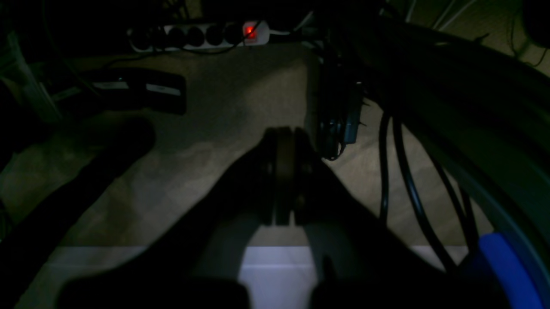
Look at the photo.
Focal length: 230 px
How much distance separates the camera from the spot at (457,175)?
Close to 14.8 cm.
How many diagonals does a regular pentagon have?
Five diagonals
Give the depth of the power strip near (202,36) relative to the camera.
The power strip near (202,36) sits about 50.7 cm away.
Let me know the depth of the spot at (404,198).
Depth: 94.8 cm.
What depth does the camera see the spot at (359,108) at?
It's roughly 64.8 cm from the lens.
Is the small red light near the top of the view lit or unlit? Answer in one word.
Lit
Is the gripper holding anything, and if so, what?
No, the gripper doesn't appear to be holding anything.
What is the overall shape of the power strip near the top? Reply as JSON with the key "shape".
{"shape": "long rectangular bar"}
